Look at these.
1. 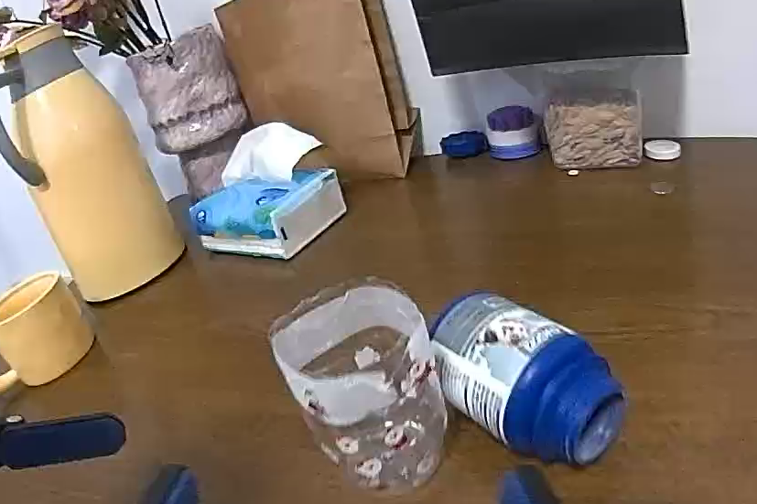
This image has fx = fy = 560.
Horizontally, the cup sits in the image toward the left.
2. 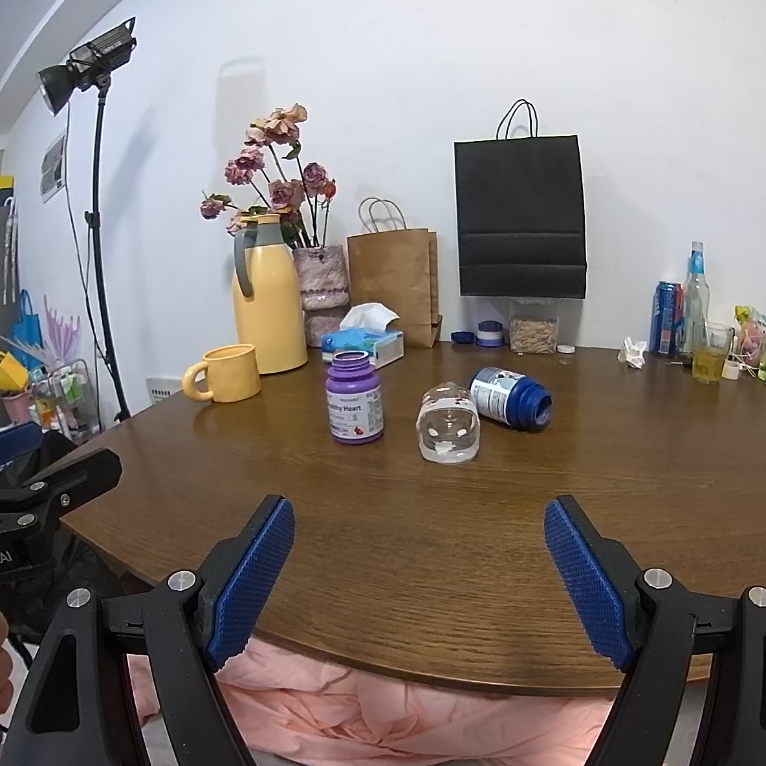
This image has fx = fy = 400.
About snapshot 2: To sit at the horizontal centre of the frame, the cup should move left.
